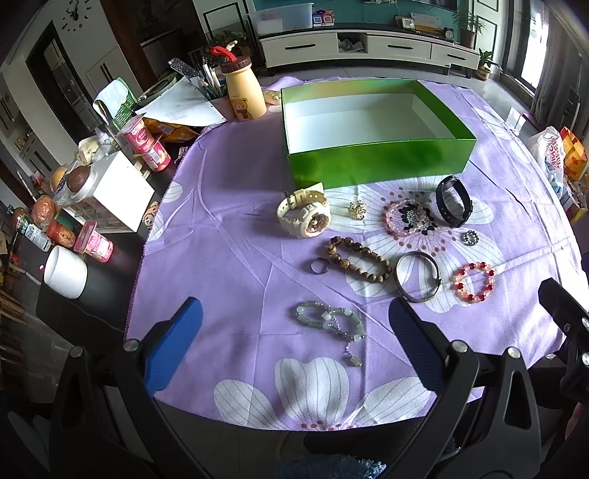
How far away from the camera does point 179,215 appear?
1.076 feet

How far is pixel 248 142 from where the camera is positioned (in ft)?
1.29

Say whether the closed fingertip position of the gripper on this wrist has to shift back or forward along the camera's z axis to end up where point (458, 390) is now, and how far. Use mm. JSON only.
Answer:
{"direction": "back", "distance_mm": 89}

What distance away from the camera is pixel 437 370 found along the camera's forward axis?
0.06m

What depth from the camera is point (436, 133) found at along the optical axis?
1.076ft

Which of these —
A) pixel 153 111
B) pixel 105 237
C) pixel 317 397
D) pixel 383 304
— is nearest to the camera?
pixel 317 397

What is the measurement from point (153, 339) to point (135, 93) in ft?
9.50

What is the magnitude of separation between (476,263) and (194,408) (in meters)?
0.38

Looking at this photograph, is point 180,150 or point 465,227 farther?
point 180,150

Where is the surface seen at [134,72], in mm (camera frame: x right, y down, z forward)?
(-1718, -1729, 1492)

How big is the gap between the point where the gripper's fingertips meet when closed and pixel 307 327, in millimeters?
111

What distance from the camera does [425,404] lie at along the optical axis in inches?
5.92

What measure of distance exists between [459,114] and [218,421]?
704 millimetres

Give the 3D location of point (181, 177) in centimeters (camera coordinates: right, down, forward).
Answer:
(-21.2, -10.6, 37.9)

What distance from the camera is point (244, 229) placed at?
11.58 inches

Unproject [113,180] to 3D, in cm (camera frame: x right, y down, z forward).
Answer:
(-29.8, -8.7, 27.6)

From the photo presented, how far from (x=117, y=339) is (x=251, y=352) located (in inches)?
9.07

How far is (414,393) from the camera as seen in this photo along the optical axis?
0.16 meters

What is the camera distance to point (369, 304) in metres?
0.22

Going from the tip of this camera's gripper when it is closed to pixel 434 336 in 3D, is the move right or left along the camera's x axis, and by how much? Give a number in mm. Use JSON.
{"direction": "right", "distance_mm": 56}

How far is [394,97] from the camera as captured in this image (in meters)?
0.36

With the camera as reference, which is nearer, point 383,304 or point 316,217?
point 383,304

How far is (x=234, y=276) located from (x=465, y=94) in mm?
747

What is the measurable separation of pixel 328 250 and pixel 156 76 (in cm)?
327.3

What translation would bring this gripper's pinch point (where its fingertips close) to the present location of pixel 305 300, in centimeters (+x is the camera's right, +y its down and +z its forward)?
(1.2, 3.7, 10.5)

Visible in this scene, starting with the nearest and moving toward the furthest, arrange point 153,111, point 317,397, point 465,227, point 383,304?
point 317,397 → point 383,304 → point 465,227 → point 153,111
